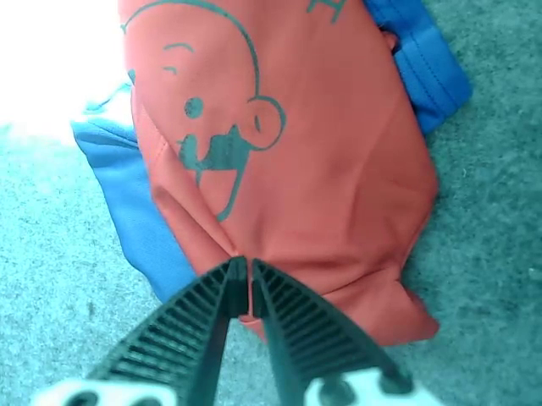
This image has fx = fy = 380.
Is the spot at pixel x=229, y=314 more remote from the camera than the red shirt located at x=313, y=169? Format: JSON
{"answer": false}
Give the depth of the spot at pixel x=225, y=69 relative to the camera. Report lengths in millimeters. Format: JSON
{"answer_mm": 193}
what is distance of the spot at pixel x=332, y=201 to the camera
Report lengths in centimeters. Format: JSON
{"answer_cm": 19.3}
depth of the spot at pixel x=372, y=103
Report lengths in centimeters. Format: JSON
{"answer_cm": 19.1}
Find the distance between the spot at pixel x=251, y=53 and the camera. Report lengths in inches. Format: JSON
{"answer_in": 7.6}
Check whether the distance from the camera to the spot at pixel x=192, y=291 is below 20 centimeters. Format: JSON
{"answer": true}
